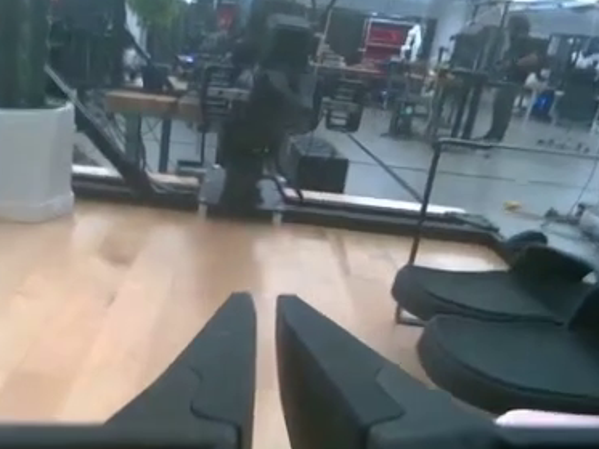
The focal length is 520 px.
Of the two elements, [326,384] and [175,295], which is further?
[175,295]

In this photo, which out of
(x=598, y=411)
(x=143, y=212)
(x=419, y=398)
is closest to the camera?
(x=419, y=398)

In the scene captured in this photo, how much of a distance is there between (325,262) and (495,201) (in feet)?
12.369

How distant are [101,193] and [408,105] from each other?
14.653 feet

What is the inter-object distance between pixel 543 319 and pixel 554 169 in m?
4.716

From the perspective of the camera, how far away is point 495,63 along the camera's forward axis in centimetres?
489.0

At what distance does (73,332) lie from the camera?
1.337 feet

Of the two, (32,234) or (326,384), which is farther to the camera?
(32,234)

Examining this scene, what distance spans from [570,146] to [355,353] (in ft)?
17.309

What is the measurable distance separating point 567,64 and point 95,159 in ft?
15.905

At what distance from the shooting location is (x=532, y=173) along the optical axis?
186.43 inches

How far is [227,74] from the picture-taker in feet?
1.905

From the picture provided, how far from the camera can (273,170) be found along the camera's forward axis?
772mm

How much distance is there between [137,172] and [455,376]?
1.749ft

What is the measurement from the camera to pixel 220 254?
616 millimetres

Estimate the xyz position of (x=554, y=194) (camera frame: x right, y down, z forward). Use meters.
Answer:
(1.979, -0.228, 4.490)

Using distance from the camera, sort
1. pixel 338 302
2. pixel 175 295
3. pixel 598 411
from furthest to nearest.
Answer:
pixel 338 302, pixel 175 295, pixel 598 411

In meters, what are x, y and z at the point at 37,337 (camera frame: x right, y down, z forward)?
(-0.209, 0.091, 0.393)

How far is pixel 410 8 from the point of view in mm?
4848

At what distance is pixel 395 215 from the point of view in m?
0.818

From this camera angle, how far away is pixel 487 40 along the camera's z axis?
4861mm

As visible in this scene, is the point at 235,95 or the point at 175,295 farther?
the point at 235,95

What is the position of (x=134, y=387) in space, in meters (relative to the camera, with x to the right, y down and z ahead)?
(-0.118, 0.117, 0.360)
